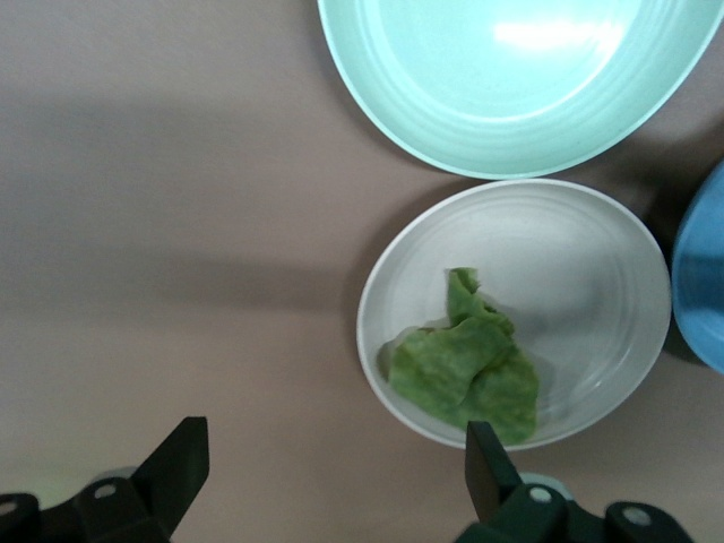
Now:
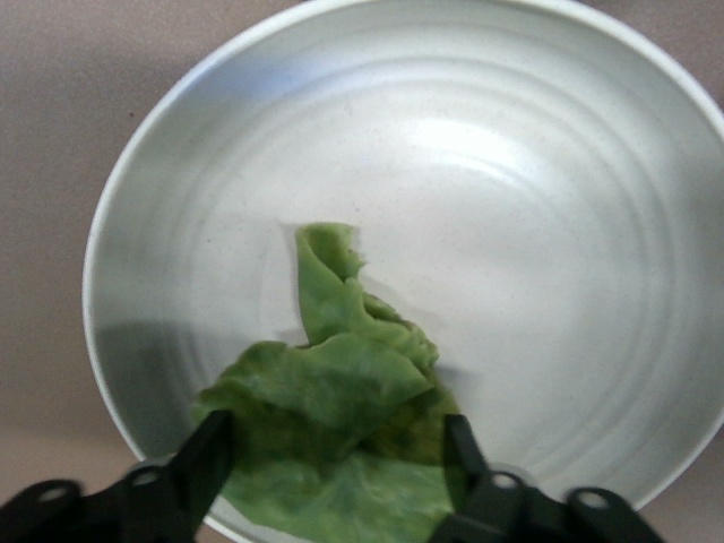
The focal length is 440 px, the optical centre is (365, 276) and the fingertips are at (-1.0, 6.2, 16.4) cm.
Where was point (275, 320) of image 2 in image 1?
[433, 315]
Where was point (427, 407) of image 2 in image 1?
[510, 356]
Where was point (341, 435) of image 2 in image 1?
[467, 371]
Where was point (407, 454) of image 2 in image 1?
[501, 379]
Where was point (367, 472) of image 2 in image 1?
[481, 389]
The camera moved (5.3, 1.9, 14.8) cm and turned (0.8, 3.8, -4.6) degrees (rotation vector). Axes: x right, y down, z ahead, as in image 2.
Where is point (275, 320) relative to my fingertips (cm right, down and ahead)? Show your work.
Same point in image 1: (433, 315)
Lens distortion: small
Corrected for the turn = (433, 315) rotated by (-0.8, -3.8, 4.6) degrees = (400, 325)
Parallax in x = 400 - 275 = 125 px
Pixels from centre = 400 - 365 = 35 px
Depth = (focal length * move right - pixels from centre * move ahead) / parallax = (440 * 5.3 - 35 * 14.8) / 125 = (2332 - 518) / 125 = 1814 / 125 = 14.5 cm
Right of the camera = (x - centre x) * depth / focal length = (275 - 365) * 14.5 / 440 = -3.0 cm
Down from the camera = (y - centre y) * depth / focal length = (320 - 276) * 14.5 / 440 = 1.4 cm
From the fingertips = (right, down, depth) - fingertips = (-3.0, 1.4, 14.5) - (-1.0, 6.2, 16.4) = (-2.0, -4.8, -1.9) cm
Between the fingers? no
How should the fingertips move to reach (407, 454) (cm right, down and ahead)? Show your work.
Same point in image 1: (501, 379)
Lens distortion: small
Corrected for the turn = (501, 379) rotated by (-0.8, -3.8, 4.6) degrees = (461, 393)
Parallax in y = 393 - 454 = -61 px
Pixels from centre = 393 - 276 = 117 px
Depth = (focal length * move down - pixels from centre * move ahead) / parallax = (440 * 1.9 - 117 * 14.8) / (-61) = (836 - 1731.6) / (-61) = -895.6 / (-61) = 14.7 cm
Right of the camera = (x - centre x) * depth / focal length = (407 - 365) * 14.7 / 440 = 1.4 cm
Down from the camera = (y - centre y) * depth / focal length = (454 - 276) * 14.7 / 440 = 5.9 cm
From the fingertips = (right, down, depth) - fingertips = (1.4, 5.9, 14.7) - (-1.0, 6.2, 16.4) = (2.4, -0.3, -1.7) cm
Between the fingers? maybe
